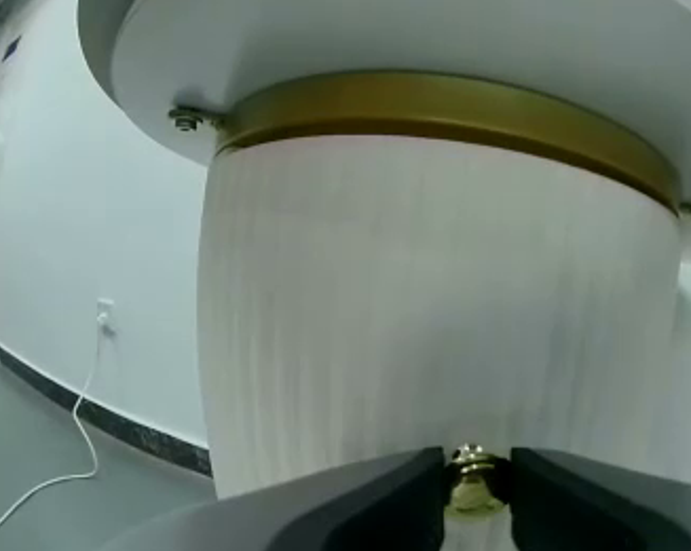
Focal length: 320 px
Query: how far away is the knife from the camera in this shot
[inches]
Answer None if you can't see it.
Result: None
Query: Is point x=366, y=359 or is the small brass knob the farther one from the camera? Answer None if you can't see it.
Result: point x=366, y=359
Query: Need depth of the ribbed pedestal at x=436, y=324 from the camera. [inches]
Answer None if you can't see it.
Result: roughly 4.1 inches
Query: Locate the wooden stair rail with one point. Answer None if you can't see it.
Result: None
